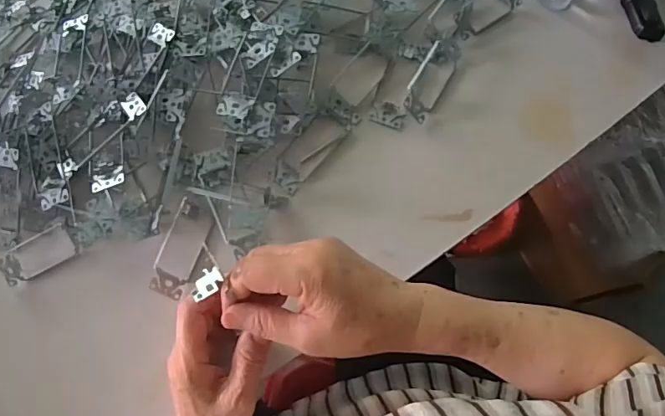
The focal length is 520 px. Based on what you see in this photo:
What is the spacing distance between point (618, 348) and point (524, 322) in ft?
0.282

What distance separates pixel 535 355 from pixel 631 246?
480 mm

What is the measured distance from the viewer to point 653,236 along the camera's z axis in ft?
2.311

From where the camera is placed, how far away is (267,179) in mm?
482

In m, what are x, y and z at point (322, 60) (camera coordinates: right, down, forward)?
(-0.010, -0.154, 0.521)

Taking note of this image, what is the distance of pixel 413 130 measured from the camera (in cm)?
49.9

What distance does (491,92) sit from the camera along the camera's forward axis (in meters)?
0.521

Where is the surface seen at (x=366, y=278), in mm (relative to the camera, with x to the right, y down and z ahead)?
(23, 48, 347)

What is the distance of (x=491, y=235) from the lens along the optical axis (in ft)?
3.325

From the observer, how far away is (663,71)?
0.548 meters

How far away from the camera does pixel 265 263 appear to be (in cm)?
34.1

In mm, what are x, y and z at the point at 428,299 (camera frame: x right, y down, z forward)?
(69, 65, 361)

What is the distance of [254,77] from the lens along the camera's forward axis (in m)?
0.497

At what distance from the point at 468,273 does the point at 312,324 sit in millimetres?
1206

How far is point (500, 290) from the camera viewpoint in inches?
59.06

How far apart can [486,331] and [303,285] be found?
0.139m

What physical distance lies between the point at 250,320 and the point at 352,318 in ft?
0.233
